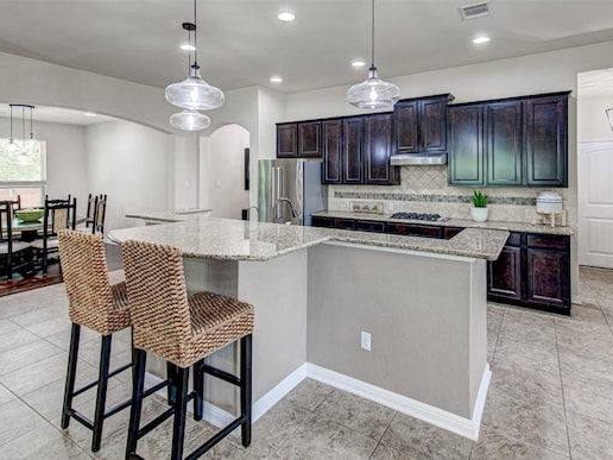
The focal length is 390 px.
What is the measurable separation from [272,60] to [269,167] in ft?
5.18

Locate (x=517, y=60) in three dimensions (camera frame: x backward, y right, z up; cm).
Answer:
(-478, 246, 200)

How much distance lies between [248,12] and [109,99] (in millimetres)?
3164

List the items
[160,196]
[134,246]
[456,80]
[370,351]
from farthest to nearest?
[160,196] → [456,80] → [370,351] → [134,246]

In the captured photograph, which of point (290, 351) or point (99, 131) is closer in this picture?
point (290, 351)

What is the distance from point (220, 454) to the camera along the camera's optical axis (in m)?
1.99

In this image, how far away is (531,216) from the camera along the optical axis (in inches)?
190

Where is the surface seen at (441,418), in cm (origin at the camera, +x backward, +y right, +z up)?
(-230, 77, -108)

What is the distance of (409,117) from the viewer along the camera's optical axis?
5124 mm

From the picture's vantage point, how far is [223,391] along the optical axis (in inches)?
89.2

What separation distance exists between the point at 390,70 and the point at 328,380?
4.12 m

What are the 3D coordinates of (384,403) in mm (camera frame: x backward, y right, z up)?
(-2482, 480, -1085)

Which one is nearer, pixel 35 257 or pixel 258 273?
pixel 258 273

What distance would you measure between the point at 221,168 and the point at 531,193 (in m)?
5.29

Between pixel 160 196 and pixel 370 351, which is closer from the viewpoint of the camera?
pixel 370 351

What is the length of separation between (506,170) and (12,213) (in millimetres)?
7052

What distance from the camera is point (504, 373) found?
2966mm

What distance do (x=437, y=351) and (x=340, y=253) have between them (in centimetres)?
81

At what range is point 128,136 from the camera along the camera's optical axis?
346 inches

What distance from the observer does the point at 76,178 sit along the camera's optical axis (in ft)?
31.2

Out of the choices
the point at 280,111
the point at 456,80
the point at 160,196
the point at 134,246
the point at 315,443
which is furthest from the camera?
the point at 160,196

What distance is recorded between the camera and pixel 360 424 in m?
2.29

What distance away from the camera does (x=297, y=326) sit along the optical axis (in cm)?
269
